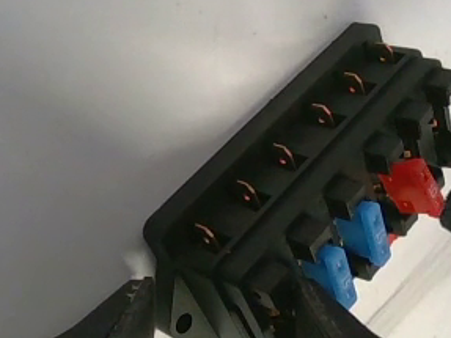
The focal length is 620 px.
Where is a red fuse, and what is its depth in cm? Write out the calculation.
Position in the image: (414, 189)
Endpoints: (395, 200), (435, 180)
Size in pixels = √((435 - 395)² + (200 - 180)²) = 45 px
True size ≈ 1.1 cm
Distance from the camera = focal length × true size / size in pixels = 620 × 1.1 / 45 = 15.2 cm
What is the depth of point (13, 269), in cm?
12.5
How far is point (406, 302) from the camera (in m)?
0.26
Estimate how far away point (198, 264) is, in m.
0.14
